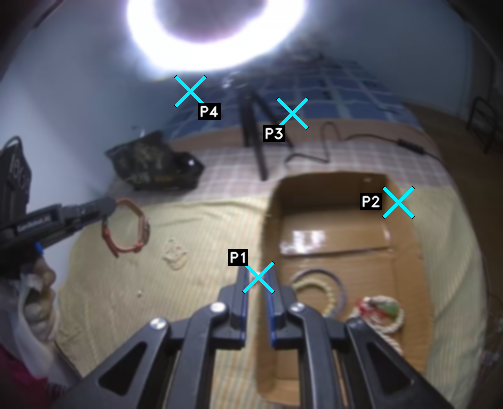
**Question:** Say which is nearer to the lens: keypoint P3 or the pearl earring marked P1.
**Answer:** pearl earring marked P1

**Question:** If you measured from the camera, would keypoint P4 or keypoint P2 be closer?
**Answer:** keypoint P2

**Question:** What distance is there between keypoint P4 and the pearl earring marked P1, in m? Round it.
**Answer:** 1.15

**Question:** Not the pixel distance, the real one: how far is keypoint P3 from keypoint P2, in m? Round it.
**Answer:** 0.44

